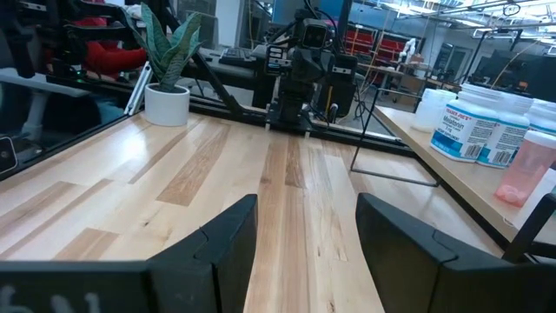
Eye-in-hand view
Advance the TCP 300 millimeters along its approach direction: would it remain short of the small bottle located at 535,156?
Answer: no
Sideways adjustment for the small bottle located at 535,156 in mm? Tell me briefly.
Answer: My estimate is 204 millimeters to the right.
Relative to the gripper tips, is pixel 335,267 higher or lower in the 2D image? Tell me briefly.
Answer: Pixel 335,267 is lower in the 2D image.
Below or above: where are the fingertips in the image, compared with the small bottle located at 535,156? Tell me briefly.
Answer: In the image, the fingertips are below the small bottle located at 535,156.
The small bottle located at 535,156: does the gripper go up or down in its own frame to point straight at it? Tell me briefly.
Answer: You'd move down.
